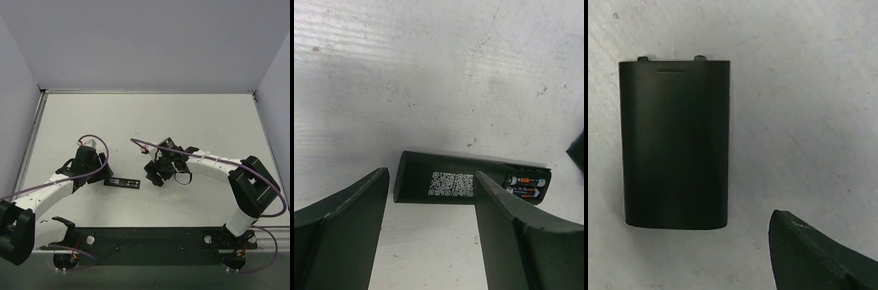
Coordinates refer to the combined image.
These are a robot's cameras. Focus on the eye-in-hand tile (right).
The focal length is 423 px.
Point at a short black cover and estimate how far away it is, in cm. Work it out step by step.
Location: (674, 142)
Edge pixels: (674, 61), (674, 228)
Span in the image = 228 - 61 = 167 px
True span ≈ 6.0 cm
Distance = focal length · true span / span in the image = 423 · 6.0 / 167 = 15.2 cm
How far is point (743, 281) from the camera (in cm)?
17.4
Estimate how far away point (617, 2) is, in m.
0.145
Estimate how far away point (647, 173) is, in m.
0.154
